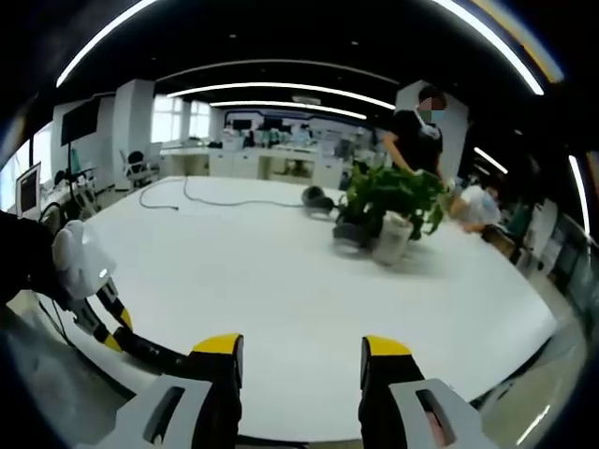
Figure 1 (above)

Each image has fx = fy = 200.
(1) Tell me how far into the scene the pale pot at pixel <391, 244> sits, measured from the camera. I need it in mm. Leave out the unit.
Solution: 480
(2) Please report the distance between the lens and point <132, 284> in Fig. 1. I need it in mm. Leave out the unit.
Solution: 308
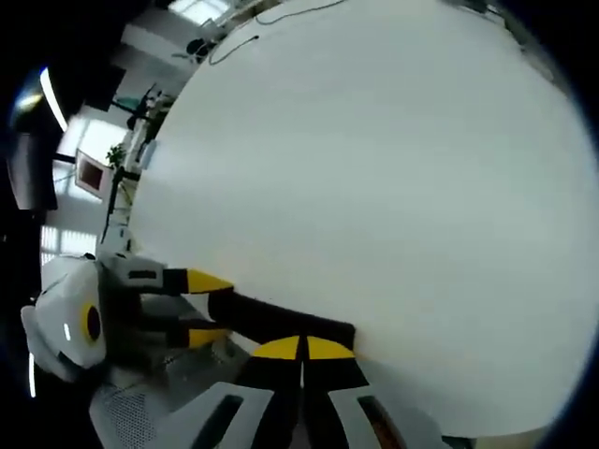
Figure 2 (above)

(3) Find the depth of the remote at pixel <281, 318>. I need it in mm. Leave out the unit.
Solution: 143
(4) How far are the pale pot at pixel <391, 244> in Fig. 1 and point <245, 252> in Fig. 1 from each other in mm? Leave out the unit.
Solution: 376
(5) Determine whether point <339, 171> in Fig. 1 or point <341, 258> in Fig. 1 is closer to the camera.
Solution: point <341, 258> in Fig. 1
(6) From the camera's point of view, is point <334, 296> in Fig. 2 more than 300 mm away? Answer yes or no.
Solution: no
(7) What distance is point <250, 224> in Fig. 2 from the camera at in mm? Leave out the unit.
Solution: 186
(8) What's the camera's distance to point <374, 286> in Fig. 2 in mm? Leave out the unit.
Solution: 122
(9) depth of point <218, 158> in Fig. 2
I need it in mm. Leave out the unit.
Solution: 236
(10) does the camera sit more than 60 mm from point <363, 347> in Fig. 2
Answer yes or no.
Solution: yes
